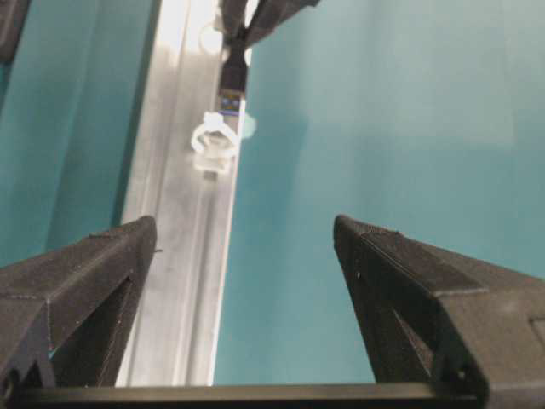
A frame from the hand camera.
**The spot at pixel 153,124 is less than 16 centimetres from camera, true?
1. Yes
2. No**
2

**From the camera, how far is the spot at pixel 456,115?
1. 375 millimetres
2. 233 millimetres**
1

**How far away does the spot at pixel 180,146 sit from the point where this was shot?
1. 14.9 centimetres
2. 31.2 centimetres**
2

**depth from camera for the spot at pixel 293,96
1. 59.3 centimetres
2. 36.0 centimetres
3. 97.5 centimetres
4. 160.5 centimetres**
2

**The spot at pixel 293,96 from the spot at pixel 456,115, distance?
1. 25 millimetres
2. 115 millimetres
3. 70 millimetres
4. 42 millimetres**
2

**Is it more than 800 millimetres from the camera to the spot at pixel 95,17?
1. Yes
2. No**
2

